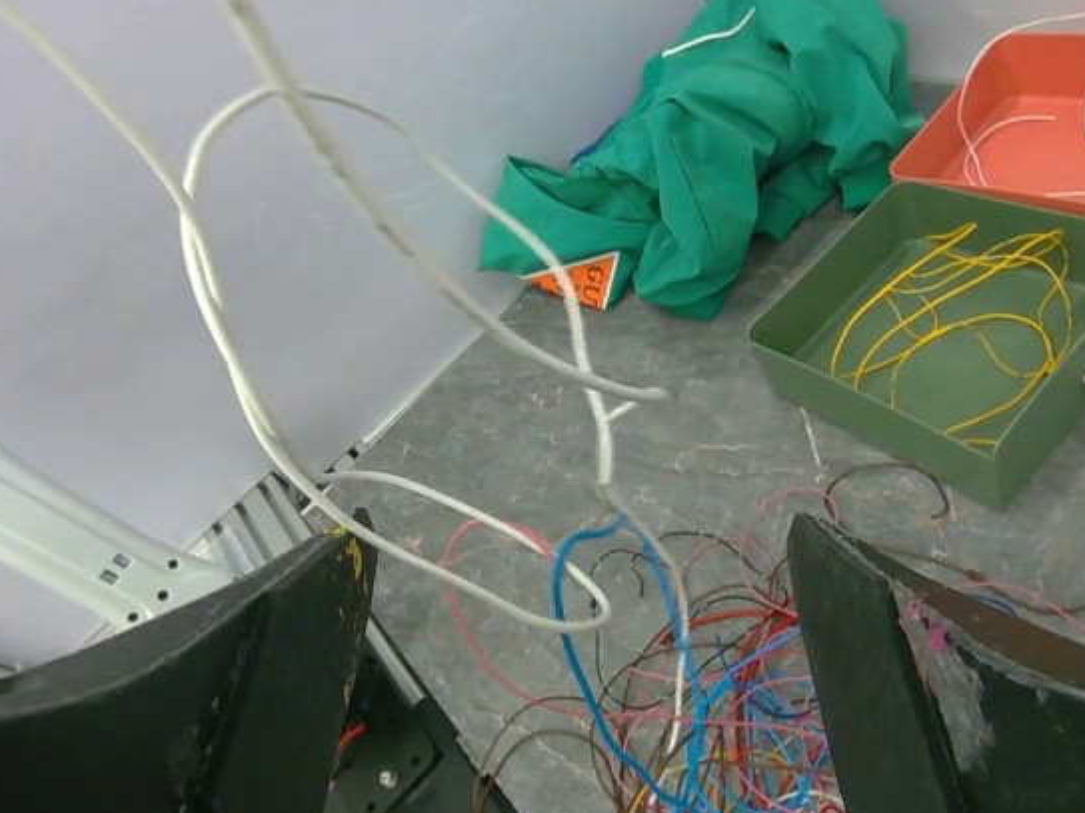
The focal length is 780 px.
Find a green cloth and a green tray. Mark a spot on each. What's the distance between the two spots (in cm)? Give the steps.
Green cloth: at (766, 120), depth ≈ 61.2 cm
Green tray: at (802, 314), depth ≈ 58.1 cm
Gap across the image ≈ 15.8 cm
Depth gap = 61.2 − 58.1 = 3.1 cm
Straight-line distance = √(gap across the image² + depth gap²) = √(15.8² + 3.1²) = 16.1 cm
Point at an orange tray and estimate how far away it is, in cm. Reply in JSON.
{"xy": [1038, 74], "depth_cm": 63.6}
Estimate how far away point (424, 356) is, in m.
0.859
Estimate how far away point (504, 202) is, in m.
0.782
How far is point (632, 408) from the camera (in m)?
0.643
